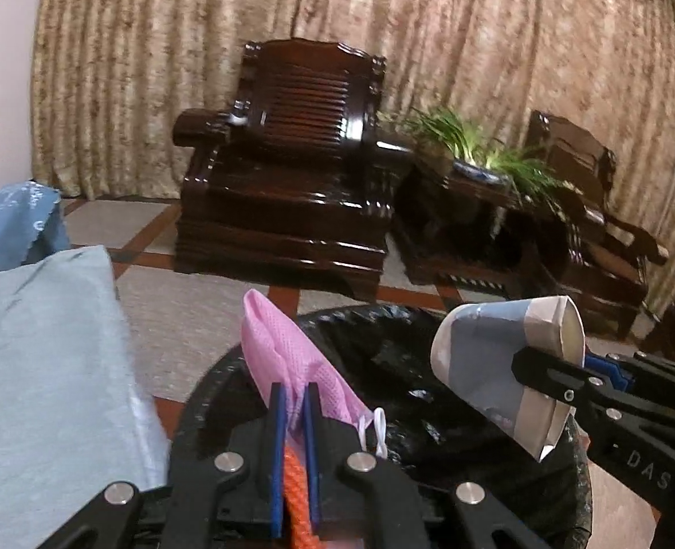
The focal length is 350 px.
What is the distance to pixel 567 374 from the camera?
0.406ft

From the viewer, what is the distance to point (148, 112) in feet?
5.610

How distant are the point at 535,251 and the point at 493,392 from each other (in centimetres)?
160.0

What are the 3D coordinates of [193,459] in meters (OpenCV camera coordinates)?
(-0.088, 0.115, 0.185)

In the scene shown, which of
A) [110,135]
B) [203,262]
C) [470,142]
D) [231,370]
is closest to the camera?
[231,370]

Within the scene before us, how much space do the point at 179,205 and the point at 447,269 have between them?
1507 mm

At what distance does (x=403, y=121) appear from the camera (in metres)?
1.691

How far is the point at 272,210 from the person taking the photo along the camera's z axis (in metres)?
1.187

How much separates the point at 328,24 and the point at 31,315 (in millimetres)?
1837

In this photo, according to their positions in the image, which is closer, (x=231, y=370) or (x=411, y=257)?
(x=231, y=370)

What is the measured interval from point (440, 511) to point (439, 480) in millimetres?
305

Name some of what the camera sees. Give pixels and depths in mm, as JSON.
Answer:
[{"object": "grey worktop", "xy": [4, 345], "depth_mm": 237}, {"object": "pink mask", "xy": [285, 352], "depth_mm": 124}]

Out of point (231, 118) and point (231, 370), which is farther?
point (231, 118)

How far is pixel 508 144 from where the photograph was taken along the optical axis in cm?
178.2

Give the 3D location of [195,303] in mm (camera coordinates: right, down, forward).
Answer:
(-490, 94, 1151)

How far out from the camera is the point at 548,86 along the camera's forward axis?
1.618 meters

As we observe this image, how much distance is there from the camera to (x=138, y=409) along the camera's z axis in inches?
8.69

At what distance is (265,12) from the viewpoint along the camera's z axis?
1448mm
